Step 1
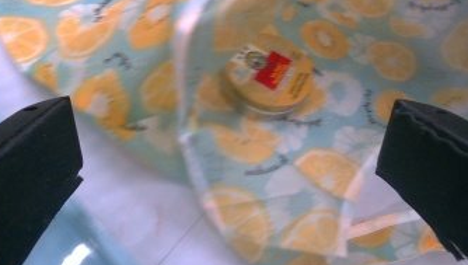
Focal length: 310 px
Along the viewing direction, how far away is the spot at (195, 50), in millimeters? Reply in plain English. It's about 145 mm away.
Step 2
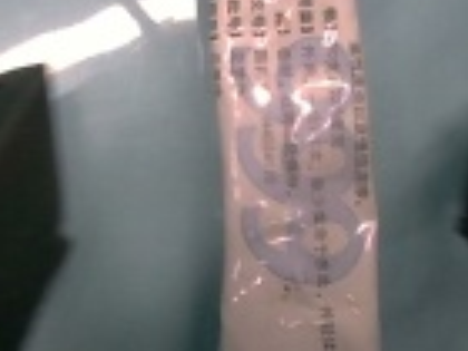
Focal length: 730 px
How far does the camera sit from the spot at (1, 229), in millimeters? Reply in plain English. About 78 mm from the camera.
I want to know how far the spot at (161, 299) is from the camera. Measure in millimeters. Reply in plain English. 108 mm or so.
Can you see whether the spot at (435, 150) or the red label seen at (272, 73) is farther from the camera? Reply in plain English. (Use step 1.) The red label seen at (272, 73) is further.
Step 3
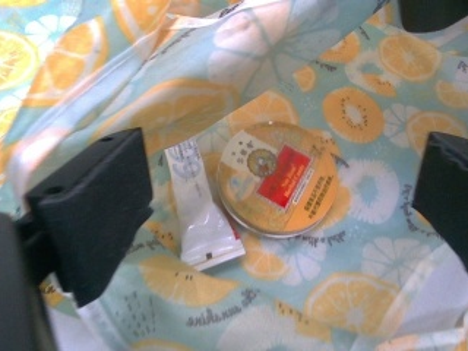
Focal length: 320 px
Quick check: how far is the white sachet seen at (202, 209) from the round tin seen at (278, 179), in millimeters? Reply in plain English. Somewhere around 46 mm.
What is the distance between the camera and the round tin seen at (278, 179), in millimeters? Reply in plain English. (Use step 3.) Its depth is about 181 mm.
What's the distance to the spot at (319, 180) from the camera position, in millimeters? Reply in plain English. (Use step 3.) Depth: 182 mm.
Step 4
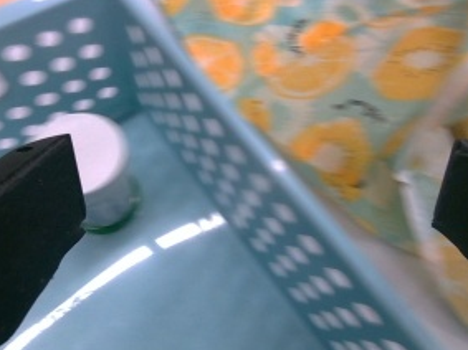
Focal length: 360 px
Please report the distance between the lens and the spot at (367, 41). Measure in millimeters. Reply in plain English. Roughly 193 mm from the viewpoint.
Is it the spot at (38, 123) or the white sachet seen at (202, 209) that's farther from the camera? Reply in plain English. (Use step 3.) The white sachet seen at (202, 209) is further.
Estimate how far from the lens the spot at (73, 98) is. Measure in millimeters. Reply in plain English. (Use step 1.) 180 mm, roughly.
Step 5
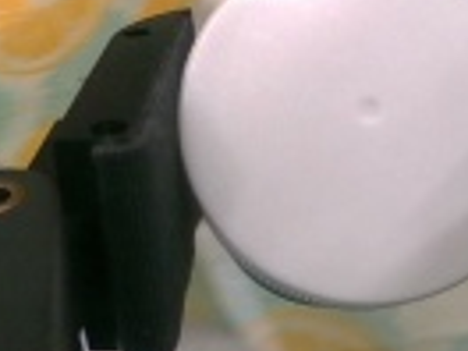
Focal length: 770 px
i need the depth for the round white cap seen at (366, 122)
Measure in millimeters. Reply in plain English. The depth is 83 mm.
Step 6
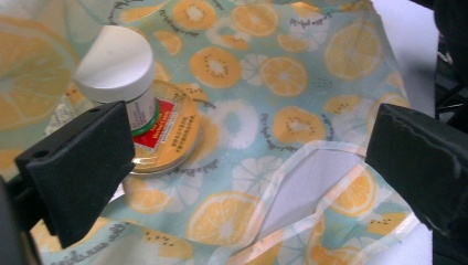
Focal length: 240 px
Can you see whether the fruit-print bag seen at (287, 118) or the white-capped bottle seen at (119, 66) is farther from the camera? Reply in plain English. The fruit-print bag, I'd say.
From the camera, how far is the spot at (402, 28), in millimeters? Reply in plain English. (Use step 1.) Roughly 317 mm.
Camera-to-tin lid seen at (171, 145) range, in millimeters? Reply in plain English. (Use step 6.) I'd estimate 158 mm.
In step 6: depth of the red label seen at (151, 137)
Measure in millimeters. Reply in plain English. I'd say 158 mm.
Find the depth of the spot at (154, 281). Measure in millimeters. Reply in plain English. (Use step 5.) Looks like 78 mm.
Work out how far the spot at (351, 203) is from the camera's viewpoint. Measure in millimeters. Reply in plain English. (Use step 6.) It's roughly 188 mm from the lens.
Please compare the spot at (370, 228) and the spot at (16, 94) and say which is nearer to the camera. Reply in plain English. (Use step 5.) It's the spot at (370, 228).
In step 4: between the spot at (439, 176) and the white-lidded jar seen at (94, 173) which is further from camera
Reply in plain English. I think the spot at (439, 176).
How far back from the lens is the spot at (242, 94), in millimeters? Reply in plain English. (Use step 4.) The depth is 217 mm.
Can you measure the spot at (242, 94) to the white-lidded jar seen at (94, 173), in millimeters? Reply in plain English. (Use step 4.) Roughly 105 mm.
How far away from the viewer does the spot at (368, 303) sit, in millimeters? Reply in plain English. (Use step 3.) 179 mm or so.
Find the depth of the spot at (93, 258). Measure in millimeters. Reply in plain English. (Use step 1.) 168 mm from the camera.
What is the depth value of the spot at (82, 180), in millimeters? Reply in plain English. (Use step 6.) Roughly 62 mm from the viewpoint.
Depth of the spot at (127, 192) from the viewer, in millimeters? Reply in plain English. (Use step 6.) Its depth is about 160 mm.
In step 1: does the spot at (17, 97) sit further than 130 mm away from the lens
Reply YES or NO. YES.
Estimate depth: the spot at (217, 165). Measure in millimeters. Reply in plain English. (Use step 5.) I'd estimate 84 mm.
